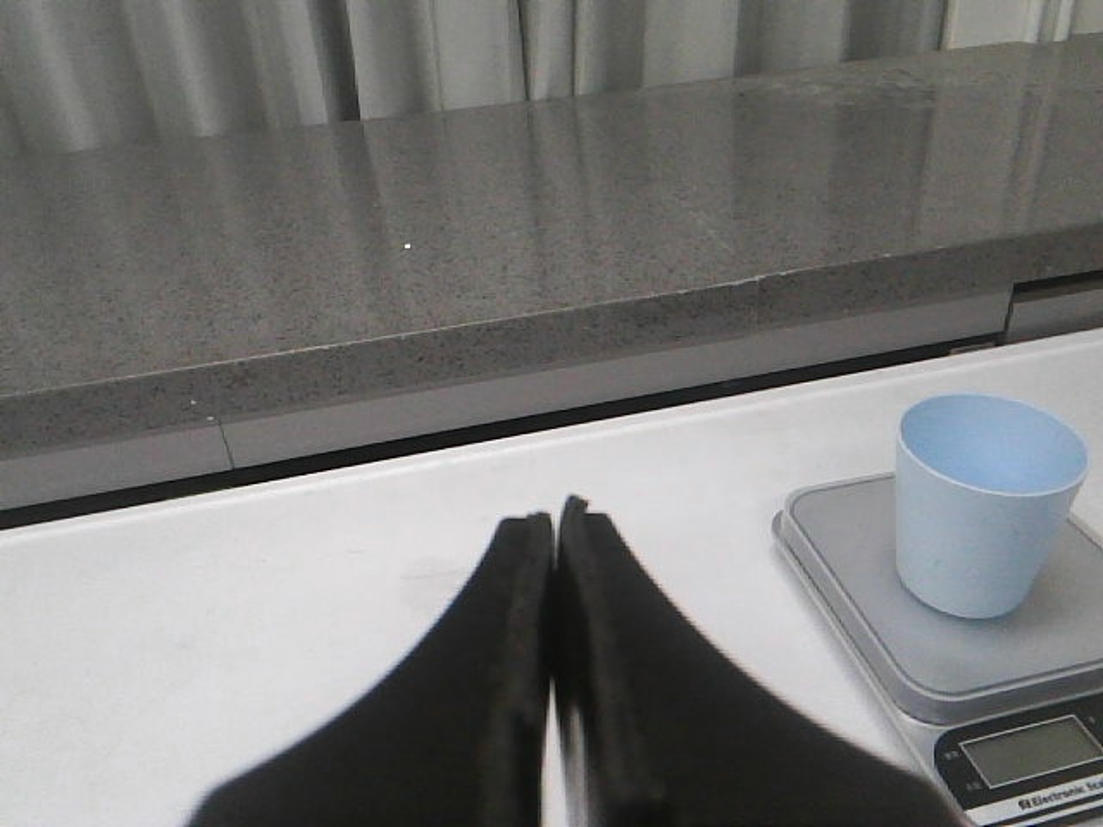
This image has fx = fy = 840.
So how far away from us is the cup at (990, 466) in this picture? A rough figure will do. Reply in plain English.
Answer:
The camera is separated from the cup at (990, 466) by 0.40 m.
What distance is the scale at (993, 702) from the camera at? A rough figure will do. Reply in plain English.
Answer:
From the lens, the scale at (993, 702) is about 0.36 m away.
